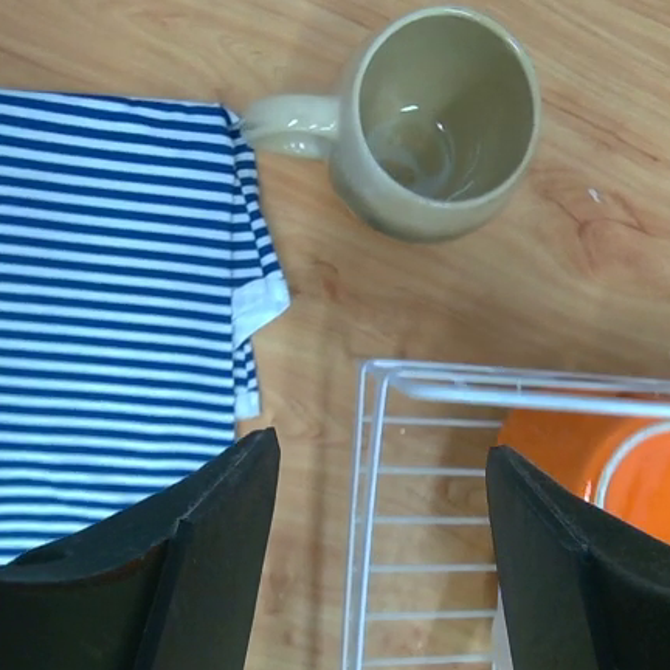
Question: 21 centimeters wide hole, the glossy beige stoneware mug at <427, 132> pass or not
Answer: Yes.

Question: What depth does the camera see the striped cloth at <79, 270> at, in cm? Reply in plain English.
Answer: The z-distance from the camera to the striped cloth at <79, 270> is 30.7 centimeters.

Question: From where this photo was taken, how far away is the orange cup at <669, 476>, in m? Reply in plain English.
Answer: The estimated depth of the orange cup at <669, 476> from the camera is 0.246 meters.

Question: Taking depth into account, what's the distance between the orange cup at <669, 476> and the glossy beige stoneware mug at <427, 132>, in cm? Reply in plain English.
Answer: A string stretched from the orange cup at <669, 476> to the glossy beige stoneware mug at <427, 132> would measure 22.3 centimeters.

